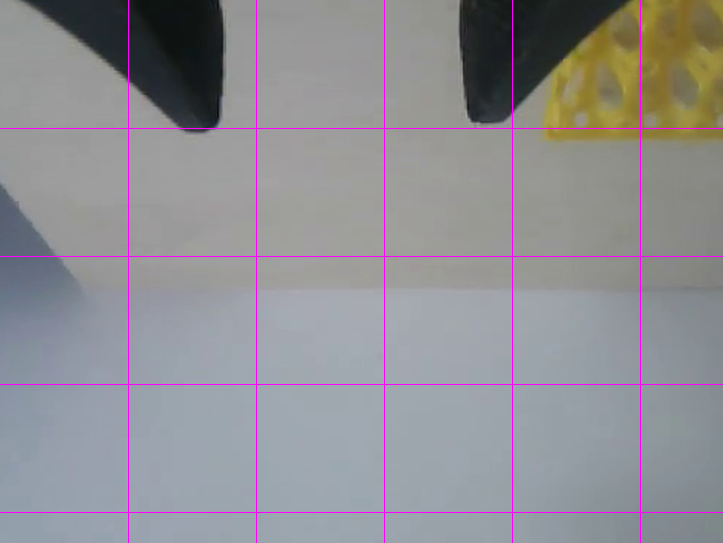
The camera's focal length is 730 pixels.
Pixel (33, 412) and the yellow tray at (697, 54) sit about 64.5 cm from each other.
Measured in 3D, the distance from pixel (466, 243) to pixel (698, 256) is 20.7 cm.
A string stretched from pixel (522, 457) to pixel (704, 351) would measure 20.8 cm.
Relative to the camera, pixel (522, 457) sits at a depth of 65.3 cm.
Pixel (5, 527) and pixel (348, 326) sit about 36.0 cm from each other.
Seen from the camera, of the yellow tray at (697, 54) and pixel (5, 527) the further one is pixel (5, 527).
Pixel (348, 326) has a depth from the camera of 74.1 cm.
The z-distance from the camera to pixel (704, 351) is 69.9 cm.
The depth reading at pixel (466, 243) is 67.3 cm.
